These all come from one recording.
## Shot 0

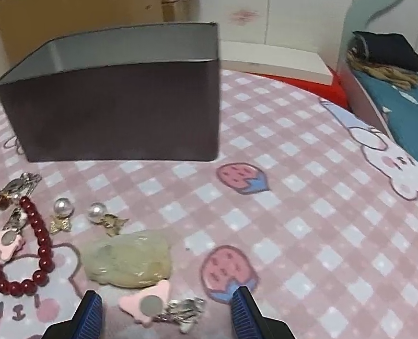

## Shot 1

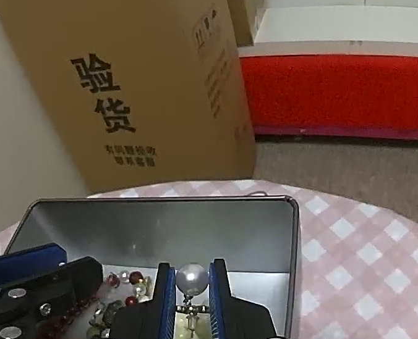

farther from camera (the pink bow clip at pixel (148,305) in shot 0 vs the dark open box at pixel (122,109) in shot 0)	The dark open box.
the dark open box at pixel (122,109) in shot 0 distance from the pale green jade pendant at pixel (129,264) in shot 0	3.6 in.
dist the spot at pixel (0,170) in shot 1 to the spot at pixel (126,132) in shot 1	13.2 in.
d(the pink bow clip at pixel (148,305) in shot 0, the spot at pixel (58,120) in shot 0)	5.0 in.
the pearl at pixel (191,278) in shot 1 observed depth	4.8 in.
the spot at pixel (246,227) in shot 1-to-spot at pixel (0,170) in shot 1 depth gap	26.0 in.
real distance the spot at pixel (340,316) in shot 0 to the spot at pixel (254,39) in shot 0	58.6 in.
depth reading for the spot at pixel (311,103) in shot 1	45.5 in.
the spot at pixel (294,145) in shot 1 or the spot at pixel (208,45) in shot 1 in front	The spot at pixel (208,45) in shot 1.
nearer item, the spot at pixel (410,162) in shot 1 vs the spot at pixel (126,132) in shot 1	The spot at pixel (126,132) in shot 1.
